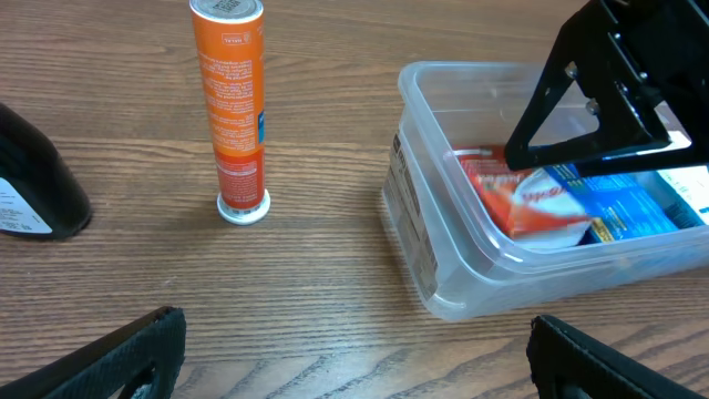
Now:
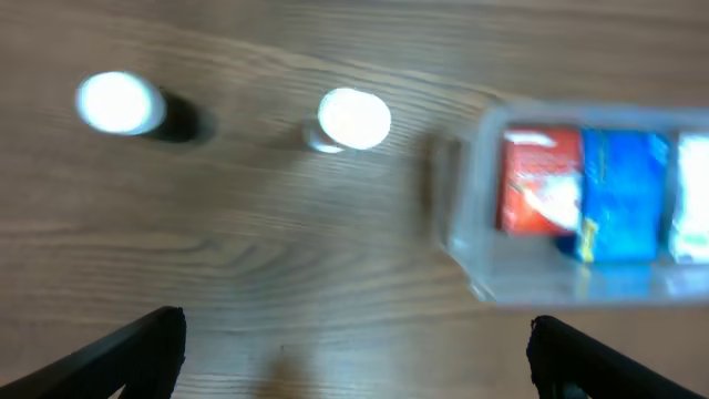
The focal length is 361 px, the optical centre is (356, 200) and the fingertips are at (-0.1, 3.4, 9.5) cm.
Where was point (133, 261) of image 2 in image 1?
out of view
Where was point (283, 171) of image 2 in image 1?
[191, 255]
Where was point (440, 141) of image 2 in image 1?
[382, 195]
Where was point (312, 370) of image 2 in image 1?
out of view
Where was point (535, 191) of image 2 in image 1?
[513, 189]
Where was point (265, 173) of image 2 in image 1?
[168, 261]
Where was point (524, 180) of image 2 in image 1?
[492, 181]
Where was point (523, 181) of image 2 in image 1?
[493, 182]
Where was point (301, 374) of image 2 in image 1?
out of view
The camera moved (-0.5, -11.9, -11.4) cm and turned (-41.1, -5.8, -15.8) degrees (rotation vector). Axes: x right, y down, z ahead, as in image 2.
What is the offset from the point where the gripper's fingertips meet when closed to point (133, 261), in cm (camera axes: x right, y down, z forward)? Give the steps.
Same point in image 1: out of view, so can't triangulate
Estimated depth: about 28.9 cm
Right of the camera = (x - centre x) * depth / focal length = (133 - 356) * 28.9 / 361 = -17.9 cm
Down from the camera = (y - centre y) * depth / focal length = (261 - 200) * 28.9 / 361 = 4.9 cm
From the fingertips = (right, down, depth) - fingertips = (-17.9, 4.9, 28.9) - (-0.1, 3.4, 9.5) = (-17.8, 1.5, 19.4) cm
Would the fingertips close on that exact spot? no
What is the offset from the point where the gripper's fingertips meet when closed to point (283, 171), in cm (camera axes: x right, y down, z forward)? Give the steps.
Same point in image 1: (191, 255)
Lens distortion: small
With the camera's turn undone = (191, 255) rotated by (41.1, 5.8, 15.8) degrees = (235, -78)
Parallax in y = -78 - 171 = -249 px
Pixels from centre = -78 - 200 = -278 px
Depth = (focal length * move down - pixels from centre * move ahead) / parallax = (361 * (-11.9) - (-278) * (-11.4)) / (-249) = (-4295.9 - 3169.2) / (-249) = -7465.1 / (-249) = 30.0 cm
Right of the camera = (x - centre x) * depth / focal length = (283 - 356) * 30.0 / 361 = -6.1 cm
Down from the camera = (y - centre y) * depth / focal length = (171 - 200) * 30.0 / 361 = -2.4 cm
From the fingertips = (right, down, depth) - fingertips = (-6.1, -2.4, 30.0) - (-0.1, 3.4, 9.5) = (-6.0, -5.8, 20.5) cm
Would the fingertips close on that exact spot? no
